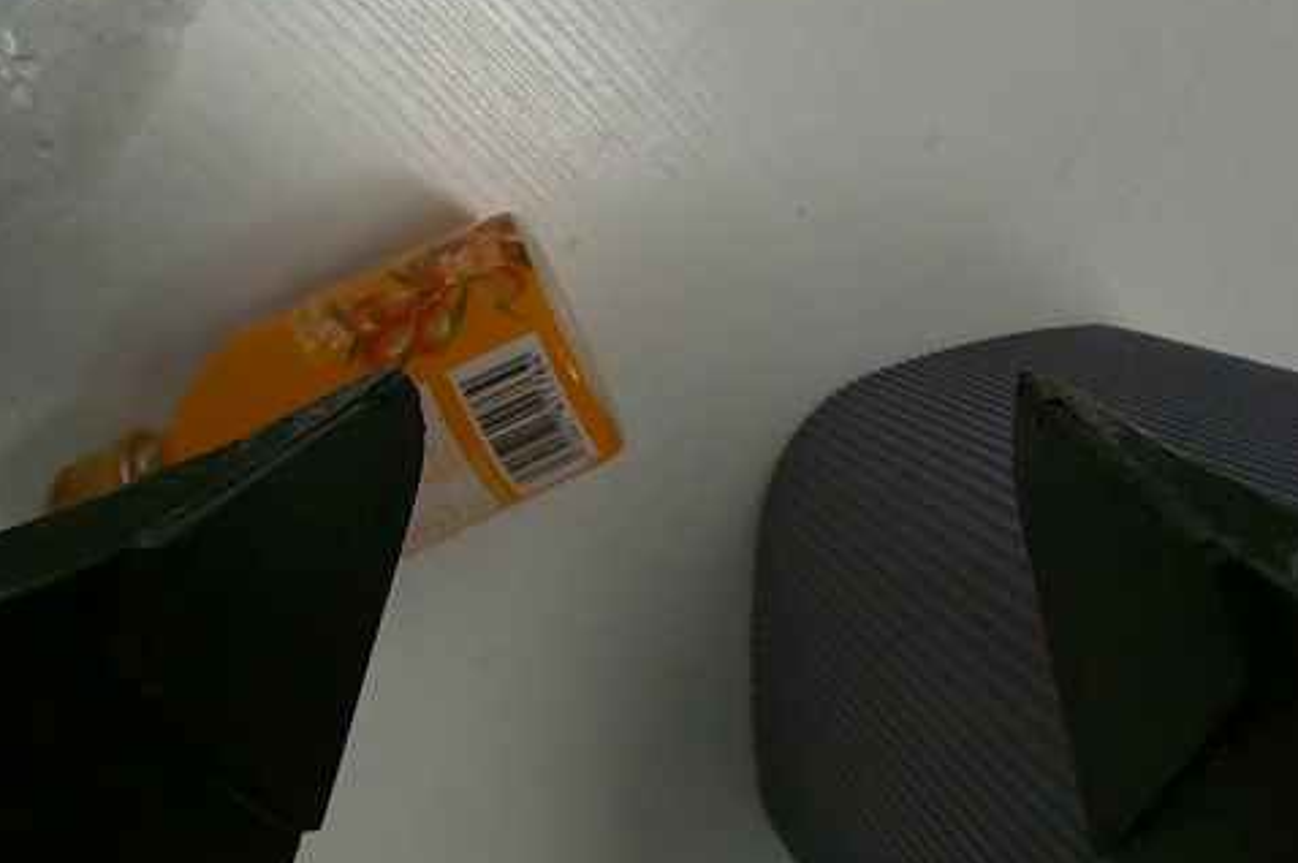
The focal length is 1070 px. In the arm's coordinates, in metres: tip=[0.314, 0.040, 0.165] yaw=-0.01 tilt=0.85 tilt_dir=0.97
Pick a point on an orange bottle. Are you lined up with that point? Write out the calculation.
Orange bottle: pixel (465, 313)
Where the gripper would land if it went straight down: (500, 282)
Gap right in the picture ~ -0.008 m
Gap up in the picture ~ -0.006 m
Picture right, in the arm's axes = (cos(yaw), sin(yaw)) = (cos(-0.01), sin(-0.01)) = (1.000, -0.010)
Picture up, in the arm's axes = (-sin(yaw), cos(yaw)) = (0.010, 1.000)
Move = gap right * picture right + gap up * picture up = -0.008 * (1.000, -0.010) + (-0.006) * (0.010, 1.000) = (-0.008, -0.006) m
New position = tip + move = (0.314, 0.040) + (-0.008, -0.006) = (0.306, 0.034) m
Distance to move = sqrt((-0.008)**2 + (-0.006)**2) = 0.010 m
Lined up (within 0.02 m)? 0.010 < 0.02, so yes
